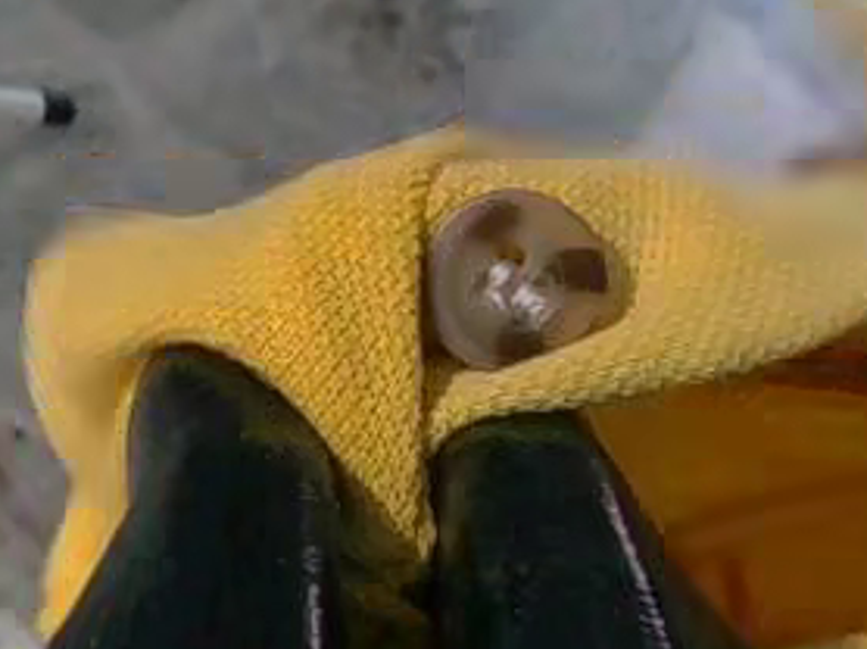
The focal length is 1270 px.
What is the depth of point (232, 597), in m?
0.06
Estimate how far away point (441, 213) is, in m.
0.08
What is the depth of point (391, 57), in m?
1.12
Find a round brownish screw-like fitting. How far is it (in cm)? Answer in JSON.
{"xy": [525, 279], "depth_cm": 8.2}
